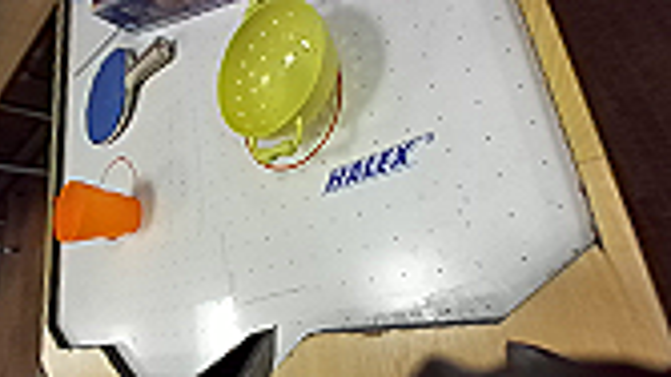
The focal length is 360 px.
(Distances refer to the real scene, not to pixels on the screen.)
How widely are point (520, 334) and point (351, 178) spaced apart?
15.5 centimetres

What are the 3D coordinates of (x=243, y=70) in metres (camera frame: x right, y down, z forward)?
(-0.088, -0.113, 0.345)

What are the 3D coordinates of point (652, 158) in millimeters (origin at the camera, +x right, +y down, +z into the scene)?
(672, -64, 772)

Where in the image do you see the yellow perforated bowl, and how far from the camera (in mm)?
[279,74], 347 mm

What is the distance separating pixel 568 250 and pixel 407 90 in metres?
0.149

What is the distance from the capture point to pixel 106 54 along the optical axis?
1.985ft

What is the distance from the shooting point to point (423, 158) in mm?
259

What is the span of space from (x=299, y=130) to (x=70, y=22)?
761 mm

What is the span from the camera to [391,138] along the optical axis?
0.899ft

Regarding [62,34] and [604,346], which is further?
[62,34]

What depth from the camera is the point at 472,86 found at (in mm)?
246

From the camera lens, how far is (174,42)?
0.482 meters

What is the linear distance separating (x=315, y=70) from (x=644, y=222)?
0.822 m

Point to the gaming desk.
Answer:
(419,250)

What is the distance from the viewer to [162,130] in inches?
18.38

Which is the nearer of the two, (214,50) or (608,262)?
(608,262)

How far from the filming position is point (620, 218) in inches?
7.34

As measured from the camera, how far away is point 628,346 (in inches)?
6.87

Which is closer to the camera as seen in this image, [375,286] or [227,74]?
[375,286]
